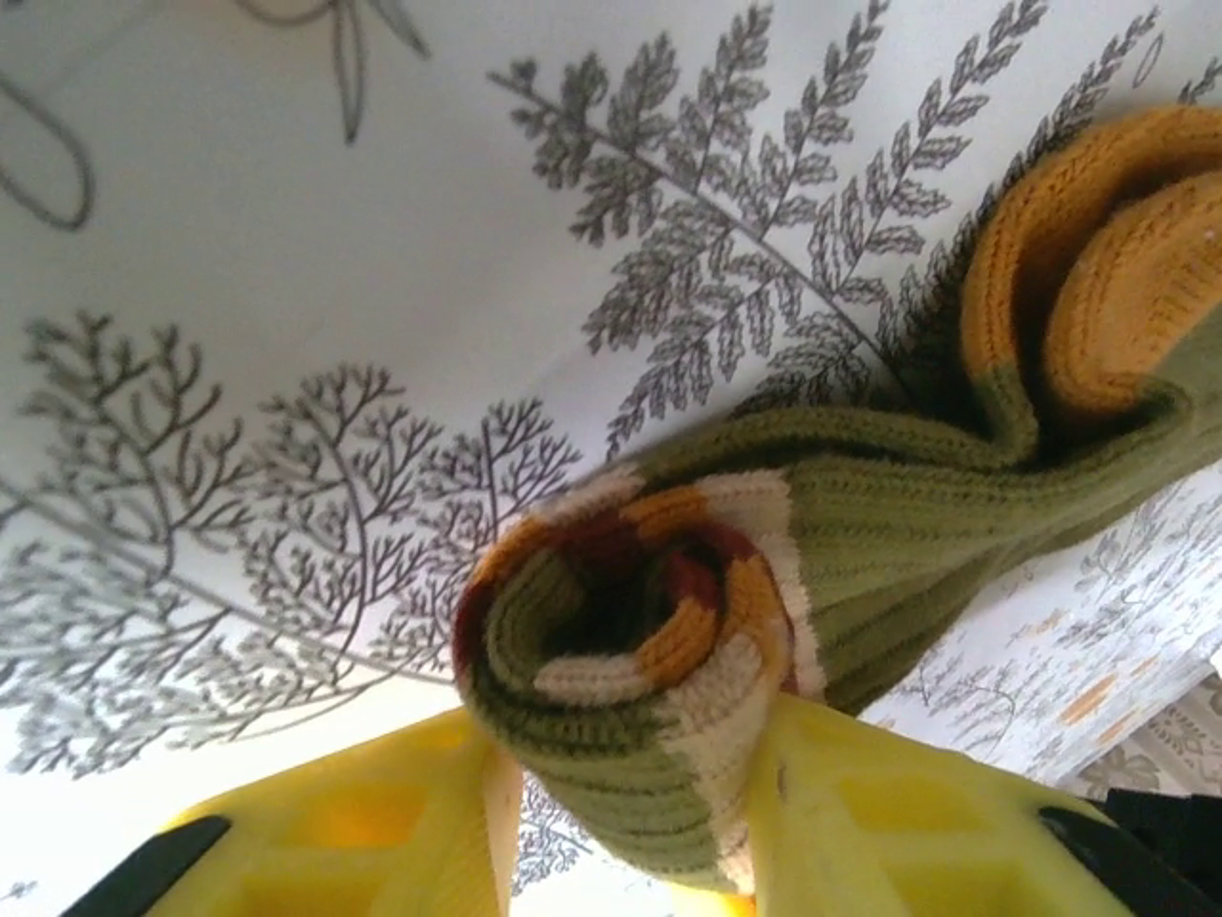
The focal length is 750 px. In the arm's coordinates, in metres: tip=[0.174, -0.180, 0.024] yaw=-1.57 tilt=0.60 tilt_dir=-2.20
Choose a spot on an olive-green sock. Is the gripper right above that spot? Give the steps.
Olive-green sock: at (898, 497)
Where the gripper would land: (631, 731)
Offset right in the picture ≈ 0.035 m
Offset up in the picture ≈ 0.026 m
Picture right, in the arm's axes = (cos(yaw), sin(yaw)) = (cos(-1.57), sin(-1.57)) = (0.001, -1.000)
Picture up, in the arm's axes = (-sin(yaw), cos(yaw)) = (1.000, 0.001)
Move = offset right × picture right + offset up × picture up = 0.035 × (0.001, -1.000) + 0.026 × (1.000, 0.001) = (0.026, -0.035) m
Goal = tip + move = (0.174, -0.180) + (0.026, -0.035) = (0.200, -0.215) m
Distance to move = √(0.026² + (-0.035)²) = 0.044 m
Lined up (within 0.02 m)? 0.044 ≥ 0.02, so no
